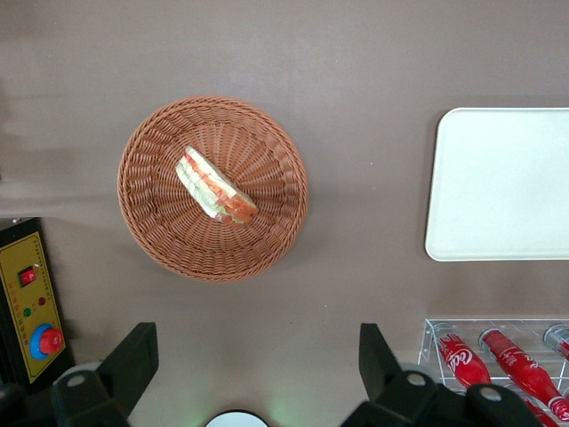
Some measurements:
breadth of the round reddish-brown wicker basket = 29.2 centimeters
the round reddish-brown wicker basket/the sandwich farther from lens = The round reddish-brown wicker basket
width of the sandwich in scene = 5.5 centimeters
